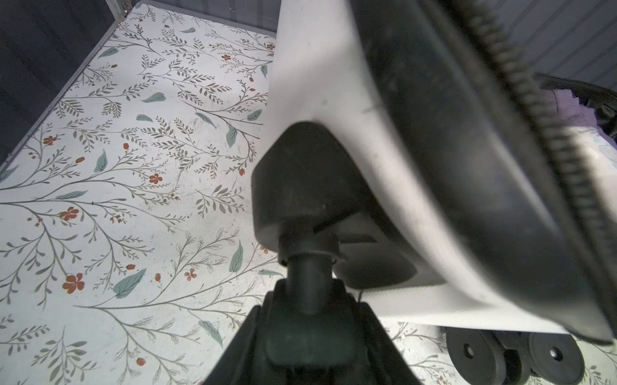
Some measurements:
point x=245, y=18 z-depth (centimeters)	47
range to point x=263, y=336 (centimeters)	7
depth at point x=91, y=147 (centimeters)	28
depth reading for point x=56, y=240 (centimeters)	23
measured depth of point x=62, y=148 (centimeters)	27
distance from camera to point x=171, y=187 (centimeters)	28
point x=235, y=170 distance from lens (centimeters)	31
